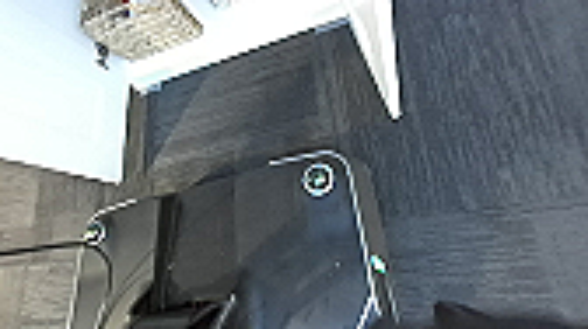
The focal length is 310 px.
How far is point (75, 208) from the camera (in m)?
1.123
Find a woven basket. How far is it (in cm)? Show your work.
Position in the image: (141, 22)
Opposite edges: (85, 33), (201, 33)
Size in pixels = 201 − 85 = 116 px
True size ≈ 35.6 cm
Distance = focal length × true size / size in pixels = 310 × 35.6 / 116 = 95.1 cm
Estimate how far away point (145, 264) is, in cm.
62.6
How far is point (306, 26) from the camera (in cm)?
92.7
